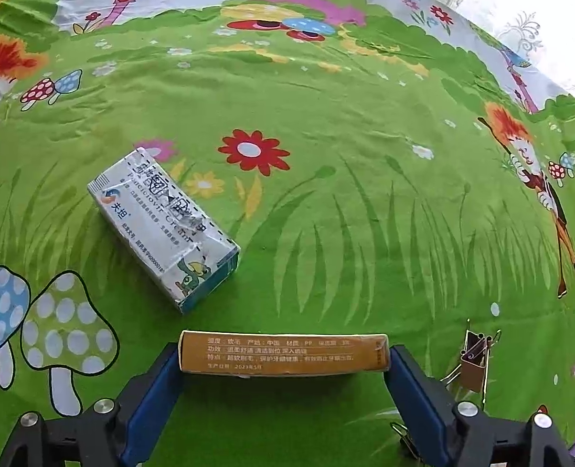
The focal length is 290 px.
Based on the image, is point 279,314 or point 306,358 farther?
point 279,314

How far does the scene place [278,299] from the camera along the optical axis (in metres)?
0.134

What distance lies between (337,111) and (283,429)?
0.654 ft

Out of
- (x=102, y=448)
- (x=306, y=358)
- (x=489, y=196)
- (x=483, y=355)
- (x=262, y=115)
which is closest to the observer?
(x=102, y=448)

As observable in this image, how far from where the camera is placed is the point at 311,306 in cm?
13.6

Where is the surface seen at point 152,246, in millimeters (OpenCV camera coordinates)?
(-53, 4, 107)

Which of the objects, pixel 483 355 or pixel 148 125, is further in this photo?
pixel 148 125

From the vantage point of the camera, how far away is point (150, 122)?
0.528ft

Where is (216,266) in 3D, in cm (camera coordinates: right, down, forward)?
(-2.7, 1.2, 10.9)

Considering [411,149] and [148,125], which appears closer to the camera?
[148,125]

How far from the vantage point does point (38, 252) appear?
0.114 metres

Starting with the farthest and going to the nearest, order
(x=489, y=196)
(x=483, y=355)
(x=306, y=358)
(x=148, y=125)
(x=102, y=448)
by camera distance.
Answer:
(x=489, y=196)
(x=148, y=125)
(x=483, y=355)
(x=306, y=358)
(x=102, y=448)

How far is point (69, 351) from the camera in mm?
100

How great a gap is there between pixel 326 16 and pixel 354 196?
25.8cm

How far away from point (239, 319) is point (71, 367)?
85mm

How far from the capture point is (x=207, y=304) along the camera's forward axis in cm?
12.6

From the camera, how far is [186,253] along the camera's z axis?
109 millimetres

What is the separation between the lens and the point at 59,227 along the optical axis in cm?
12.3

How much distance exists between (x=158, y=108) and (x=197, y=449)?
0.636ft

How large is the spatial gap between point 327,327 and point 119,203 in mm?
110

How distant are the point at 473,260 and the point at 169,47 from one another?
0.285 meters

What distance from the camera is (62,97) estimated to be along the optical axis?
159 millimetres

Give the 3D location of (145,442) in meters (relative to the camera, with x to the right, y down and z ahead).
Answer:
(-0.042, 0.060, 0.063)
